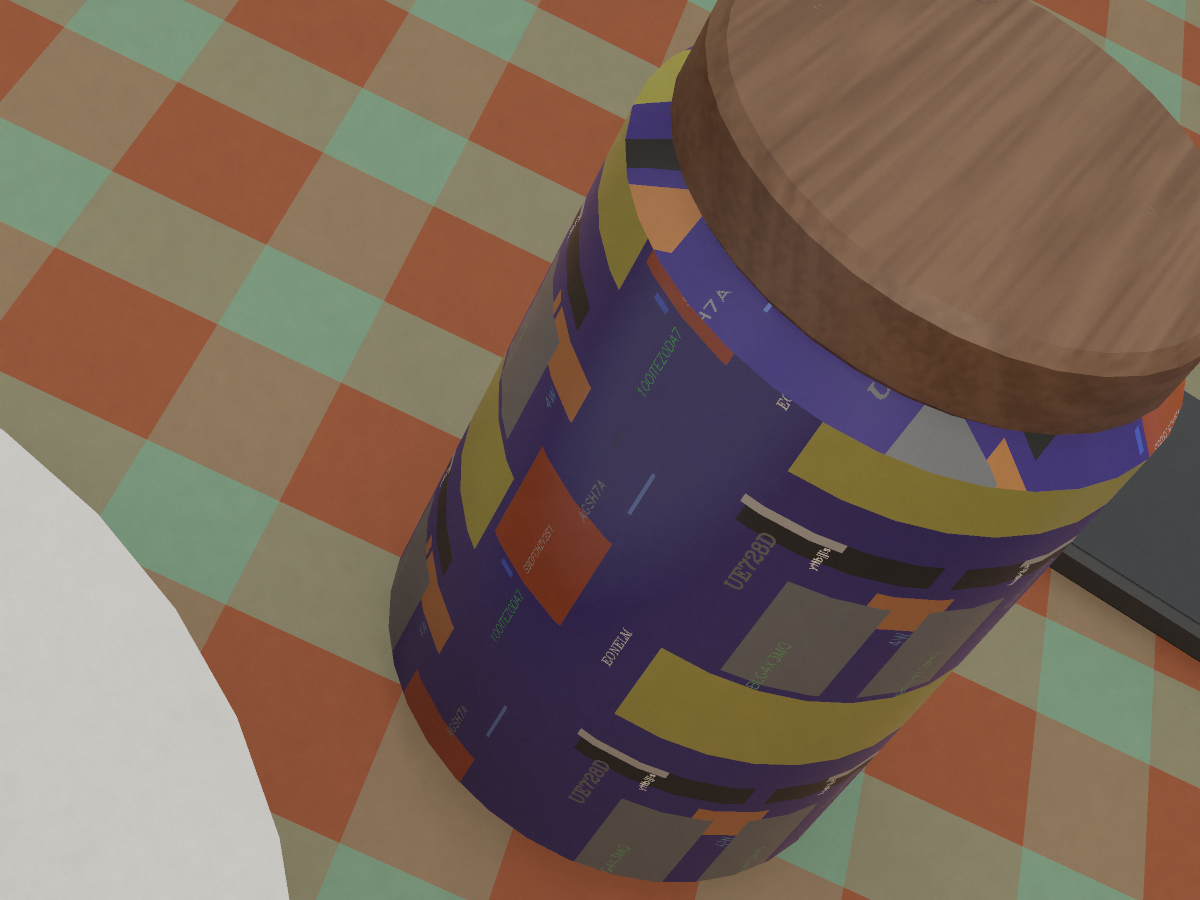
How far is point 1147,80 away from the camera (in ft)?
1.800

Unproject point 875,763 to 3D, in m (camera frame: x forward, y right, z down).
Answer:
(0.351, 0.050, 0.056)

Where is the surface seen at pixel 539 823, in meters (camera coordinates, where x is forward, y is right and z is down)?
(0.302, -0.009, 0.058)

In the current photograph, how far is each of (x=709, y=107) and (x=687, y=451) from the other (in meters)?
0.043

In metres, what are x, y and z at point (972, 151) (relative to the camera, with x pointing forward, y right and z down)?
(0.246, 0.047, -0.038)

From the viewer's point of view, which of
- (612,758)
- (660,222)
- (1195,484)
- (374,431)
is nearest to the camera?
(660,222)

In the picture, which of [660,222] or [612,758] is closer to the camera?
[660,222]

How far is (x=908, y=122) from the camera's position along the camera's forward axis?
245mm

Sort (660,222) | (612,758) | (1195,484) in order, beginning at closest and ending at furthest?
(660,222)
(612,758)
(1195,484)

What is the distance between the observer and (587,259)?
25.9 cm

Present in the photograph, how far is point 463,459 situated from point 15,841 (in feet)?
0.279

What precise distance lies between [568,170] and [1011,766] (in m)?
0.159

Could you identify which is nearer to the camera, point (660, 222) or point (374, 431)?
point (660, 222)

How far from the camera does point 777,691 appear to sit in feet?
0.885

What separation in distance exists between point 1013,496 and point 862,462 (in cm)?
2.0

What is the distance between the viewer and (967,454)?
0.236m

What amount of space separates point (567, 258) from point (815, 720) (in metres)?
0.074

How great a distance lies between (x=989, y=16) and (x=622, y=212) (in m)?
0.062

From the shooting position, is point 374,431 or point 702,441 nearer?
point 702,441

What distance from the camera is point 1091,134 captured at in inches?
10.23

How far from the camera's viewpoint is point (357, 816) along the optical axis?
0.304 m

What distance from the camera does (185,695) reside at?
27.8 centimetres

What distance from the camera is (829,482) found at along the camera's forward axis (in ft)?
0.785
